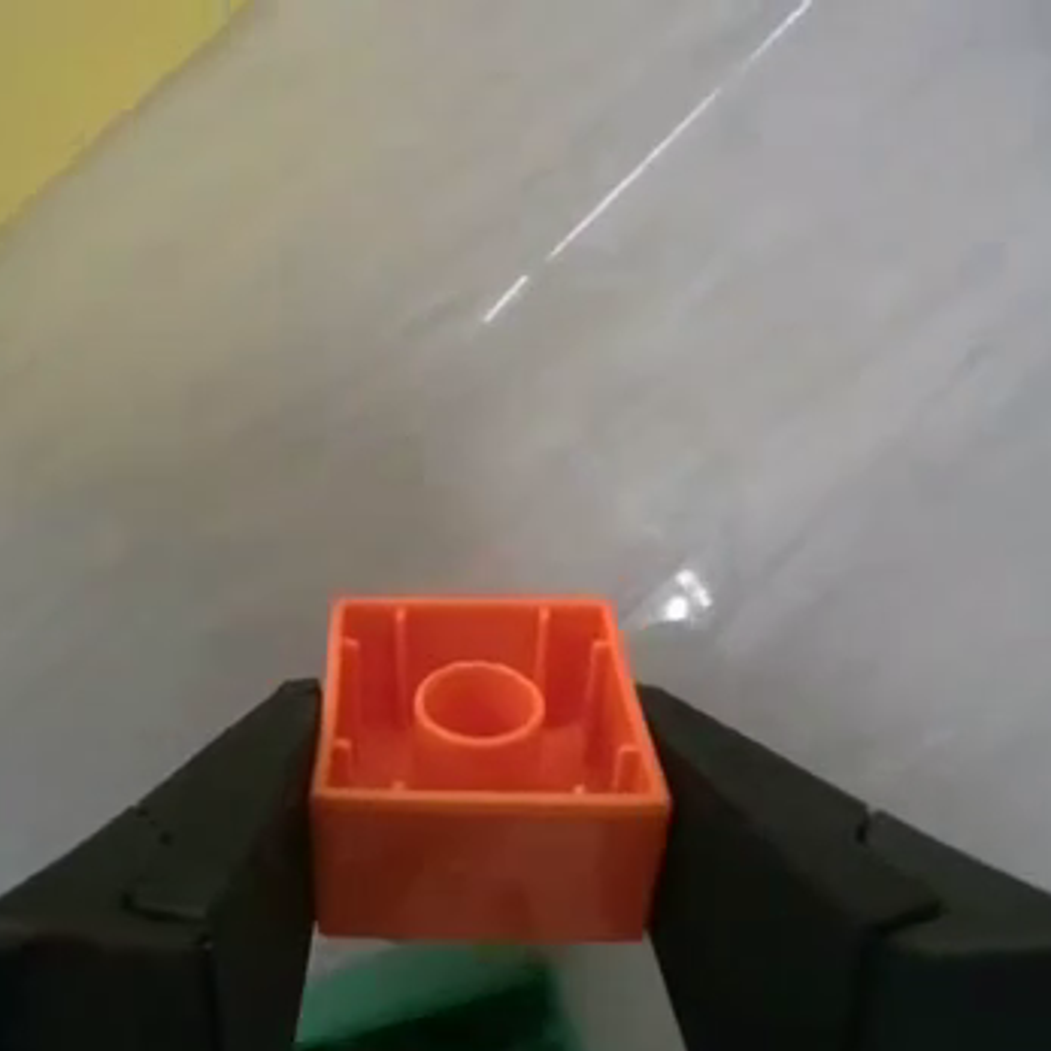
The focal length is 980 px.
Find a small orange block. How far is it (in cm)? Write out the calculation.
Position in the image: (489, 761)
Endpoints: (316, 768), (664, 774)
Span in the image = √((664 - 316)² + (774 - 768)²) = 348 px
Actual span ≈ 3.1 cm
Depth = focal length · actual span / span in the image = 980 · 3.1 / 348 = 8.7 cm
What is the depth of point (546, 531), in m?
0.128
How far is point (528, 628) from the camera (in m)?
0.104
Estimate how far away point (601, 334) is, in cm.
12.9
